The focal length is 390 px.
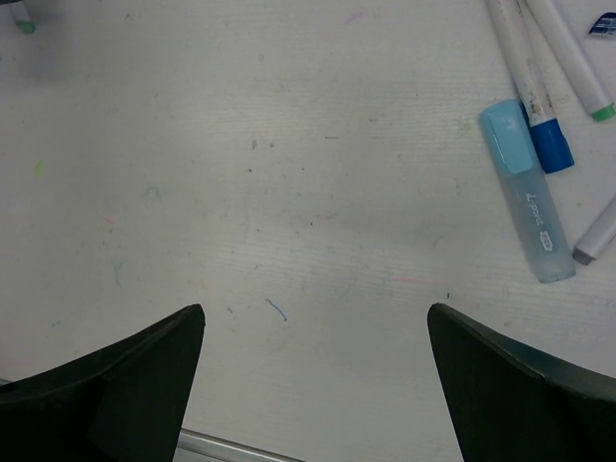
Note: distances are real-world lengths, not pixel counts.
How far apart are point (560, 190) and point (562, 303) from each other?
0.246 ft

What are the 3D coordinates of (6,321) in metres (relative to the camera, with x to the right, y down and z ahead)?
(-0.338, 0.102, 0.442)

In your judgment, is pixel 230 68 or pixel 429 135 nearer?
pixel 429 135

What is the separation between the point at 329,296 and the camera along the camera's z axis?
30.7cm

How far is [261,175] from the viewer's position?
312 millimetres

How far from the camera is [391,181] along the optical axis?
0.279 meters

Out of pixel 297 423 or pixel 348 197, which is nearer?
pixel 348 197

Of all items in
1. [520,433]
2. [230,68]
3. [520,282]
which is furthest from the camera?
[230,68]

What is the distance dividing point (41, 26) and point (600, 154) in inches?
18.35

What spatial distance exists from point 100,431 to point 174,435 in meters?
0.044

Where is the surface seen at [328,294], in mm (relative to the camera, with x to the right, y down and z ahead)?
(16, 50, 307)

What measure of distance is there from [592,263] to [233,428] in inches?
12.53

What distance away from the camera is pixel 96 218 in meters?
0.376

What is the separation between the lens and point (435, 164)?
26.7 cm

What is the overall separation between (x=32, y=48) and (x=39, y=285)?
0.234 metres

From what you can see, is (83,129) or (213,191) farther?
(83,129)

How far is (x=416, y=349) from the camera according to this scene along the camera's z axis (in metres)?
0.289

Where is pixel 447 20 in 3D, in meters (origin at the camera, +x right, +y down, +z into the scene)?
(0.091, -0.137, 0.253)

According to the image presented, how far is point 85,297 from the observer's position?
39.6 centimetres

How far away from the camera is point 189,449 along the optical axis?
0.375 metres

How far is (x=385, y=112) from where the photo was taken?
27.4cm

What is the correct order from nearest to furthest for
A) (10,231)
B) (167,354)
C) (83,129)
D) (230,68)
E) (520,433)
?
(520,433) → (167,354) → (230,68) → (83,129) → (10,231)

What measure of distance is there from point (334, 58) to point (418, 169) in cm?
9.9
